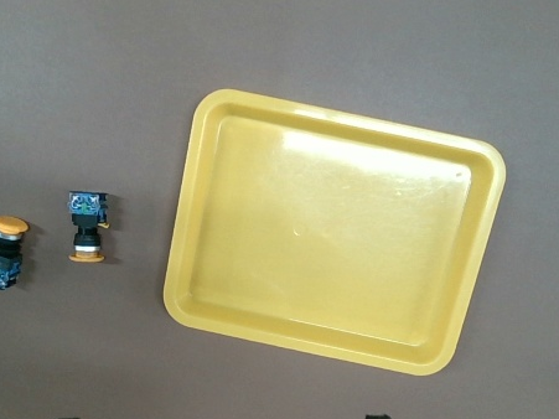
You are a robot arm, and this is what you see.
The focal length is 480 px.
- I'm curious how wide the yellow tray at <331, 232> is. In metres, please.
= 0.33
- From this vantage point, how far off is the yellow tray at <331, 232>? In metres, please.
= 0.54
